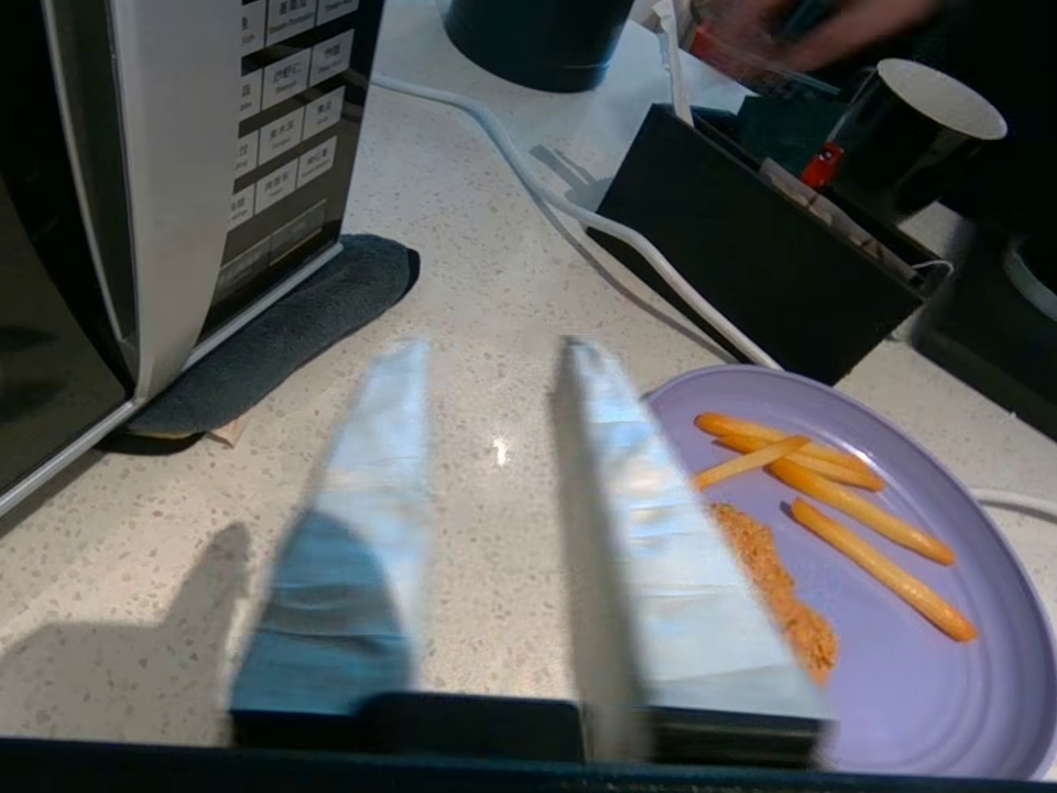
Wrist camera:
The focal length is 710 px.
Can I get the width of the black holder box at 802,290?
2.8 inches.
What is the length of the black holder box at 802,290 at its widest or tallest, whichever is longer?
6.5 inches.
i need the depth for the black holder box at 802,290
14.5 inches.
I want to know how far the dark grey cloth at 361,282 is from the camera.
13.4 inches.
